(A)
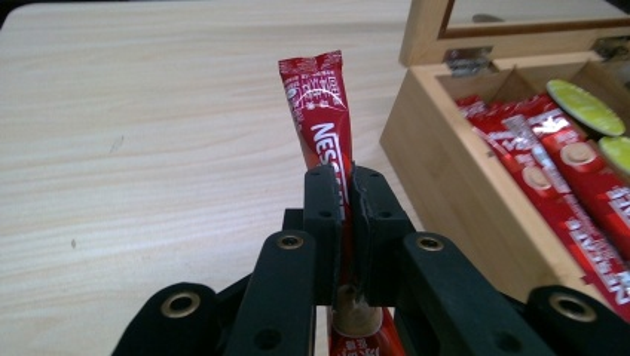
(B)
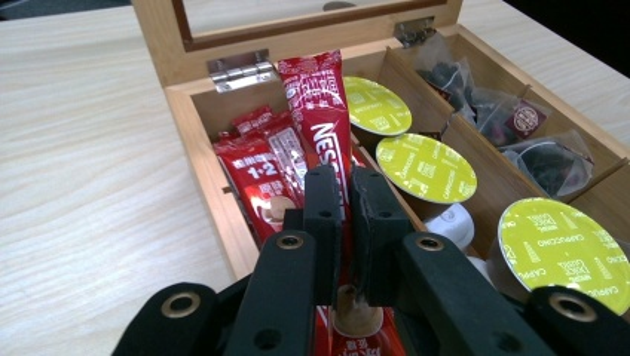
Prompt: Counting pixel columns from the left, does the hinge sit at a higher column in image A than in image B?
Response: yes

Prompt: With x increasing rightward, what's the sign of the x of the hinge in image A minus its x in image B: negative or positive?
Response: positive

